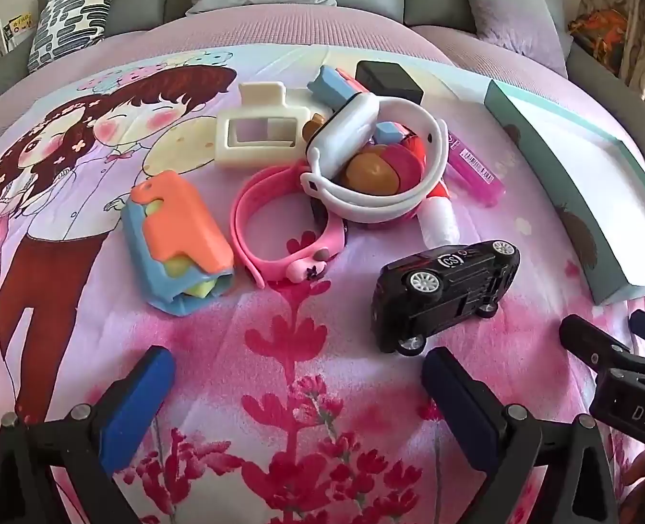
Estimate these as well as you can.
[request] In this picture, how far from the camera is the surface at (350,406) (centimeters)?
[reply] 9.5
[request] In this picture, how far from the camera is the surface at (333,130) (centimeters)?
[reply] 10.1
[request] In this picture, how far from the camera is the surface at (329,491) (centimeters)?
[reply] 7.7
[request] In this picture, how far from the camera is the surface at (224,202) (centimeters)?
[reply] 14.5
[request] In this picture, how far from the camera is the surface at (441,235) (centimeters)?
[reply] 13.2
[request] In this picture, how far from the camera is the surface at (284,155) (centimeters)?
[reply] 14.4
